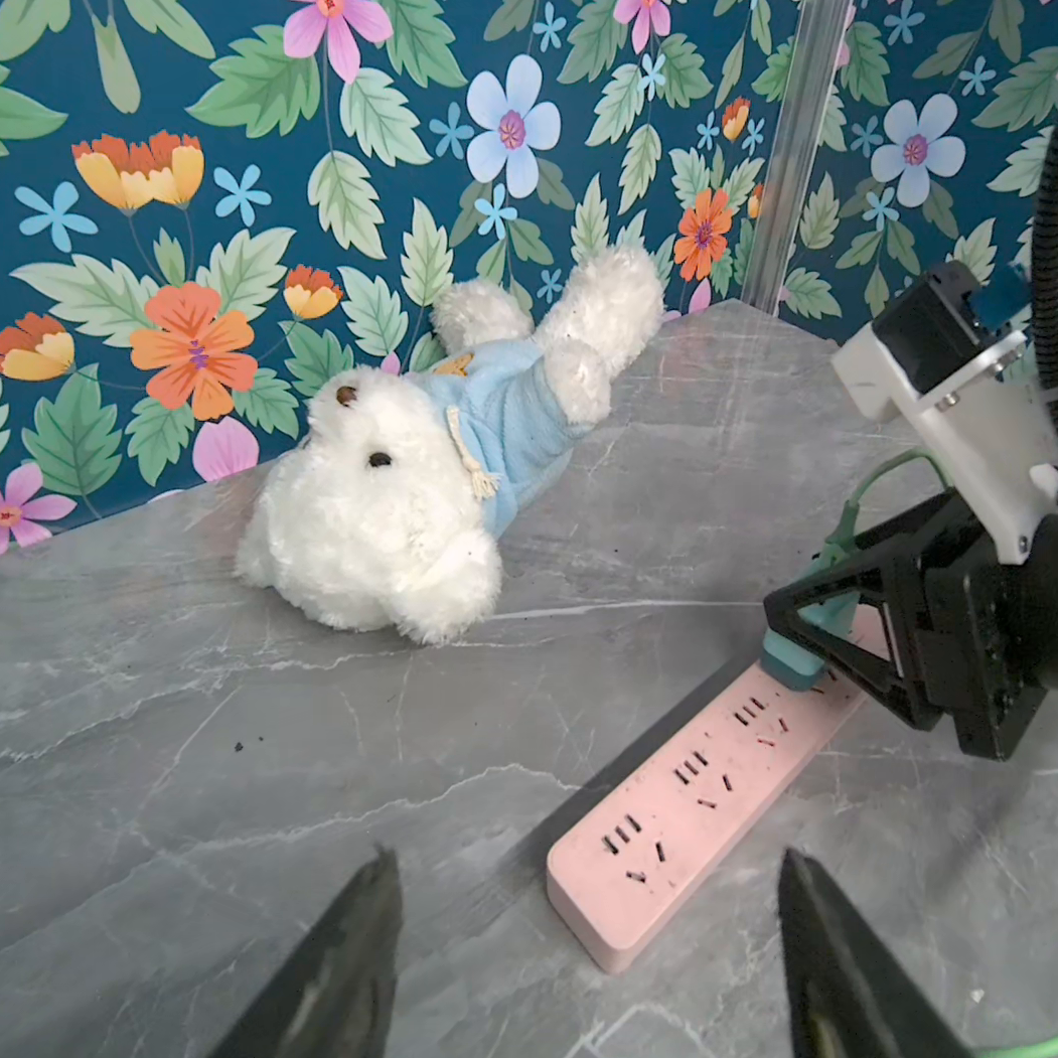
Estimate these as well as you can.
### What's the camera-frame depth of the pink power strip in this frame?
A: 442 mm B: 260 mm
B

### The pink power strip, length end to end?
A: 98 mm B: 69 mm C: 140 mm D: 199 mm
C

